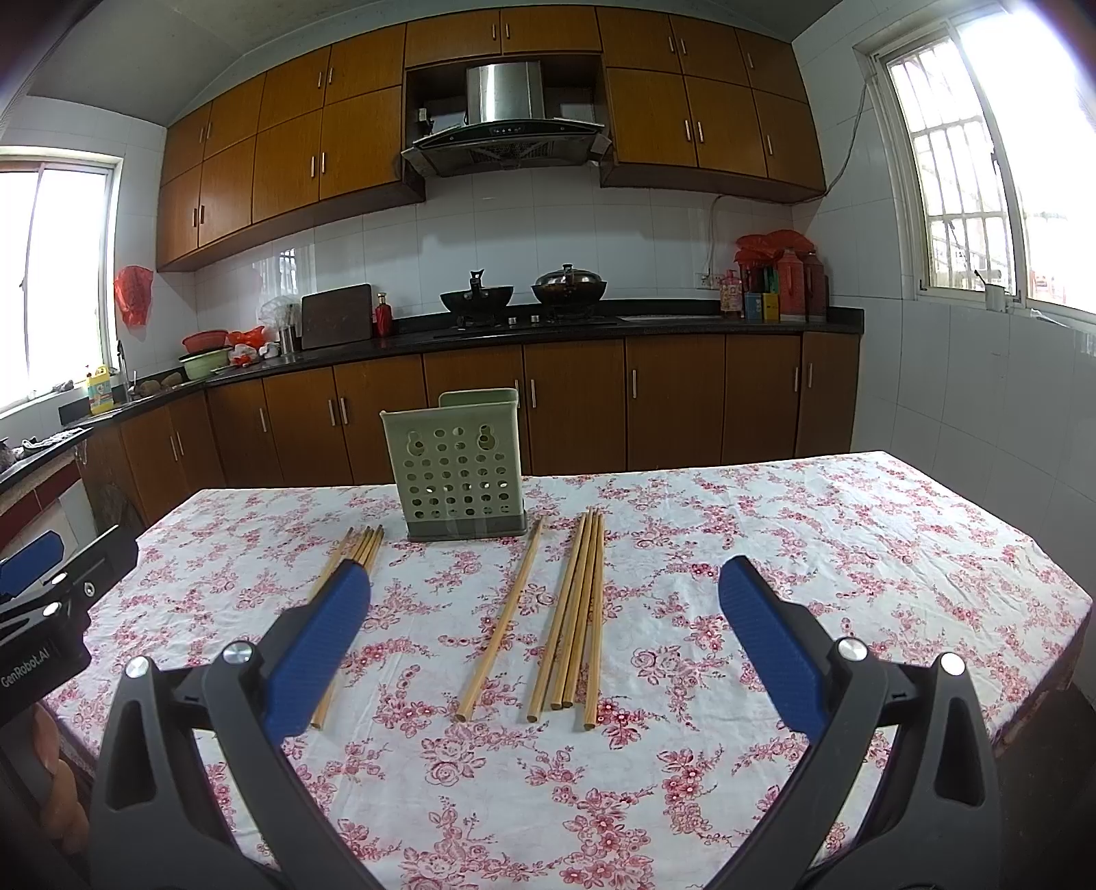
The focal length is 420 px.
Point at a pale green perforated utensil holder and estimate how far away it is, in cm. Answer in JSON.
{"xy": [454, 452], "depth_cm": 39.3}
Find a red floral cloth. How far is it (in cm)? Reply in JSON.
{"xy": [652, 798], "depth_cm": 15.5}
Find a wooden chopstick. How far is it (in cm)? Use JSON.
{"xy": [534, 539], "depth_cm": 40.9}
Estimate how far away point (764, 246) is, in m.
1.72
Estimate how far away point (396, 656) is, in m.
0.27
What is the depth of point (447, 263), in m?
1.90
